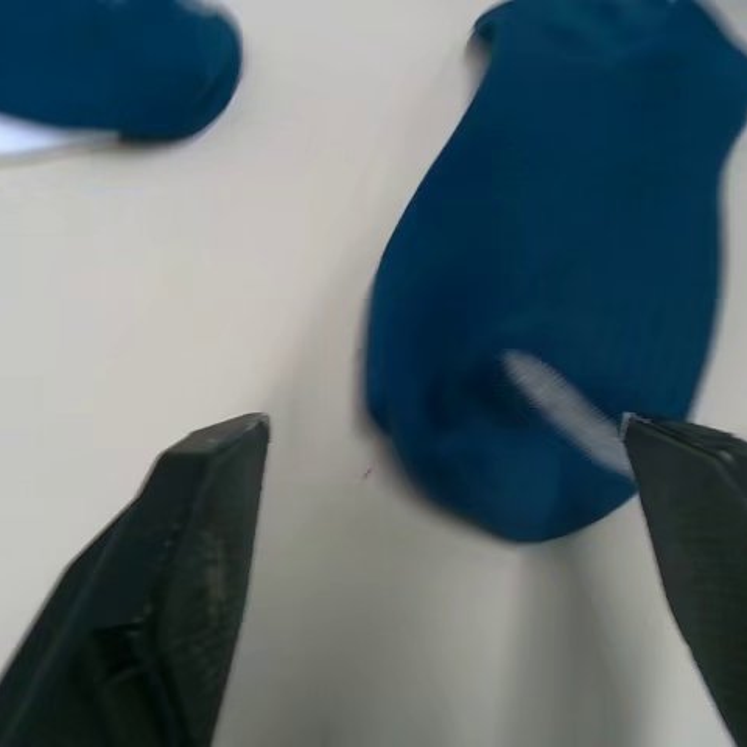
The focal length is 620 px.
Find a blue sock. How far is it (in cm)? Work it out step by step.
Position in the image: (545, 294)
Endpoints: (398, 225), (716, 295)
Apparent span = sqrt((716 - 398)^2 + (295 - 225)^2) = 326 px
Real span ≈ 7.7 cm
Distance from the camera = focal length * real span / apparent span = 620 * 7.7 / 326 = 14.6 cm
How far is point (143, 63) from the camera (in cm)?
17.2
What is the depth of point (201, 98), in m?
0.177
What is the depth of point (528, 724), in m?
0.100
